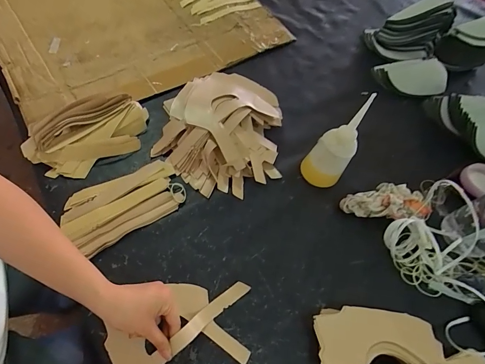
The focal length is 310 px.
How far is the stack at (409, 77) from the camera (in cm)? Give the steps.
Opposite edges: (374, 78), (447, 72)
Physical size ≈ 15.9 cm
Size in pixels = √((447 - 374)² + (78 - 72)²) = 73 px
Distance = focal length × physical size / size in pixels = 310 × 15.9 / 73 = 67.5 cm
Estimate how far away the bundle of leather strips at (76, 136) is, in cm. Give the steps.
Opposite edges: (31, 162), (141, 105)
Physical size ≈ 22.2 cm
Size in pixels = √((141 - 31)² + (162 - 105)²) = 124 px
Distance = focal length × physical size / size in pixels = 310 × 22.2 / 124 = 55.5 cm
